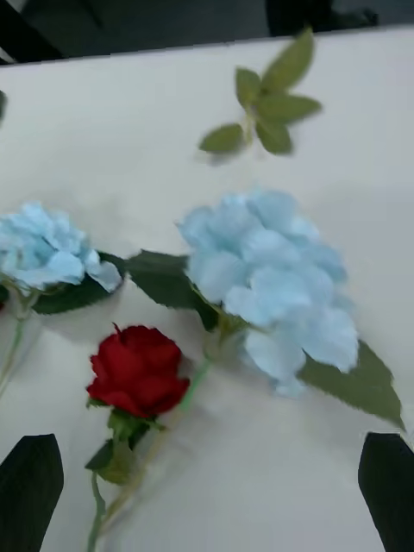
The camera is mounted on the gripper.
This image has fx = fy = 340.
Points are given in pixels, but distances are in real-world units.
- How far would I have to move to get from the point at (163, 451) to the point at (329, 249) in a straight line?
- 21.7 cm
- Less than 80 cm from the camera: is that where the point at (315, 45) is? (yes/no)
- Yes
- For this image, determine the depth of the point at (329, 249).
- 18.1 cm
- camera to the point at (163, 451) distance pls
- 28.5 cm
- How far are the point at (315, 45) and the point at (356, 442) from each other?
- 36.3 cm
